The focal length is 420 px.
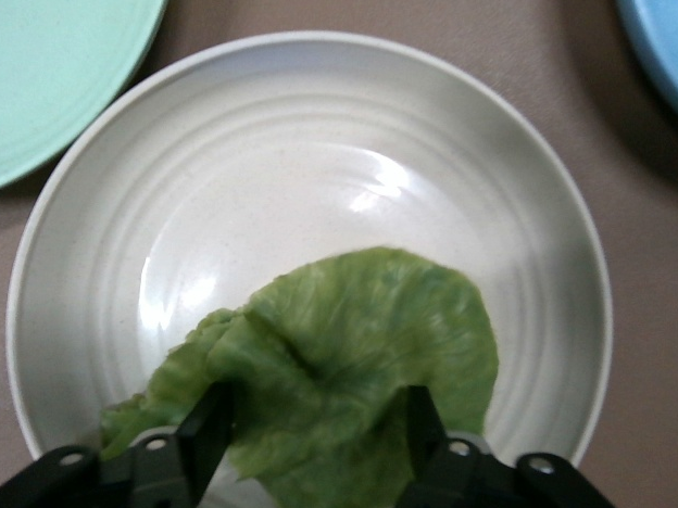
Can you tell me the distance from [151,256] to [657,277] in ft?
0.648

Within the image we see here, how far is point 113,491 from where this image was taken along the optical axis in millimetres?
103

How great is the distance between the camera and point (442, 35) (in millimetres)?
159

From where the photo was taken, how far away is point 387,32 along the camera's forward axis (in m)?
0.158

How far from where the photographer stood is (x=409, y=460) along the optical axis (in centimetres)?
14.4

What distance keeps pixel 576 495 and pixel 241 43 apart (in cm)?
15.1

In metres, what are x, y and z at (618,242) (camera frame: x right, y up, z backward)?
(0.112, 0.005, -0.165)

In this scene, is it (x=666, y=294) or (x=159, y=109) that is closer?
(x=159, y=109)

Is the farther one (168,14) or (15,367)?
(168,14)

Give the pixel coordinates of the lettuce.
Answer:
(342,359)

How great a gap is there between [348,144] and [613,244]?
0.113m

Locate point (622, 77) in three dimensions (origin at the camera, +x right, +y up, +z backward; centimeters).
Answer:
(11.1, 6.9, -16.2)

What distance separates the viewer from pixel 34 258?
0.443ft

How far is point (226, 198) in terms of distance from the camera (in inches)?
6.11

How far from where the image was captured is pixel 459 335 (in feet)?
0.472

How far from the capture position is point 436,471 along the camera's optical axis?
98 mm

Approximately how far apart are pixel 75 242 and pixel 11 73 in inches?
2.63

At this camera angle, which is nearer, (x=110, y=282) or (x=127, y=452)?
(x=127, y=452)
